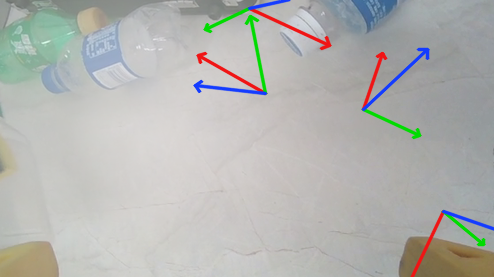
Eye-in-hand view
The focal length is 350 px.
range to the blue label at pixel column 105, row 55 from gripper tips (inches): 10
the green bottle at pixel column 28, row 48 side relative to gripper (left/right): left
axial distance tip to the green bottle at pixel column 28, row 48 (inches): 11
